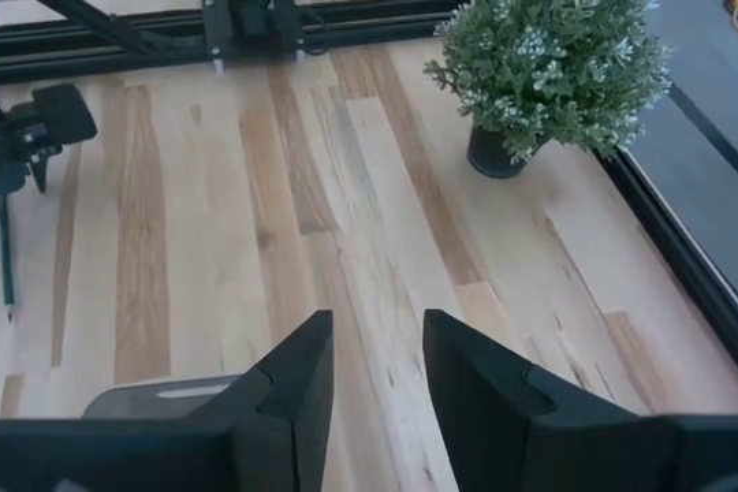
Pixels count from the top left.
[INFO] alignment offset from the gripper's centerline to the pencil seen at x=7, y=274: left 12.5 inches, then down 4.4 inches
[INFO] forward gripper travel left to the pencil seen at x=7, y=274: 11.0 inches
